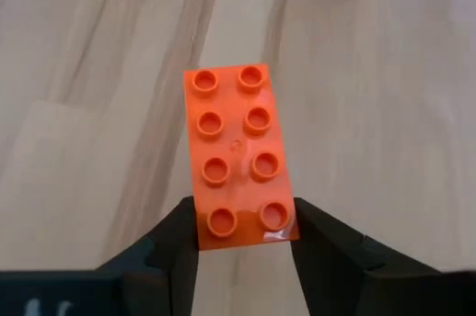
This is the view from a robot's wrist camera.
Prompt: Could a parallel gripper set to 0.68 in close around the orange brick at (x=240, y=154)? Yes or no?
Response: no

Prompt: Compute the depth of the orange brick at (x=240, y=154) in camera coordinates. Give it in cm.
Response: Approximately 10.0 cm.

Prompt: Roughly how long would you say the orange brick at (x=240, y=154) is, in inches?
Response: It measures roughly 2.5 in.

